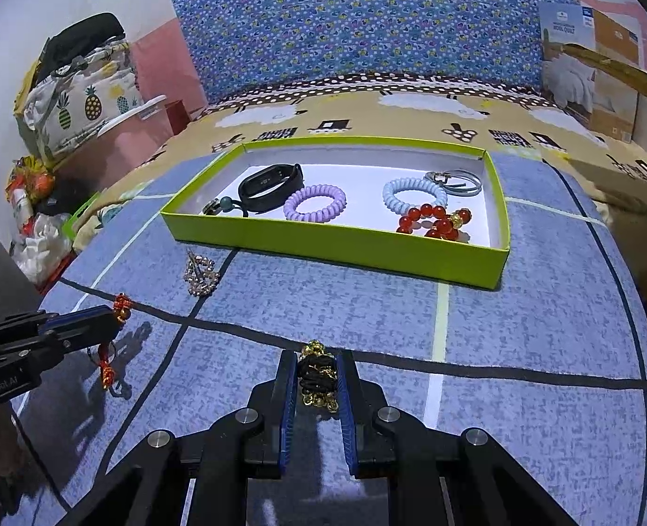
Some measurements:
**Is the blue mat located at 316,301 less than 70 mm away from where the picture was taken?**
No.

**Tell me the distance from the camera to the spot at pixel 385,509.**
84 mm.

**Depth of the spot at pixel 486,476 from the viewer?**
47 mm.

